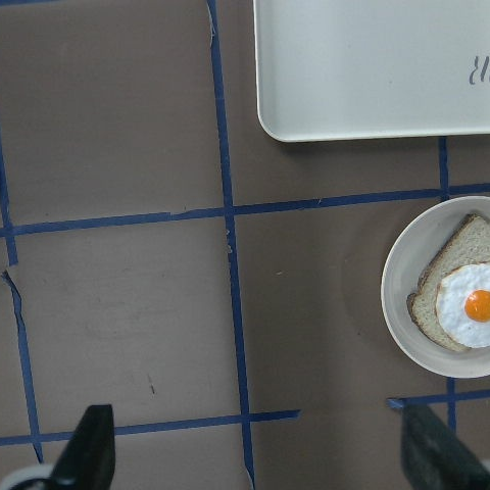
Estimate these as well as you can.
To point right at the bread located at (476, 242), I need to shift 26.3 cm to the right and 2.3 cm up.
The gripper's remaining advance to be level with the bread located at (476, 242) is 35.4 cm.
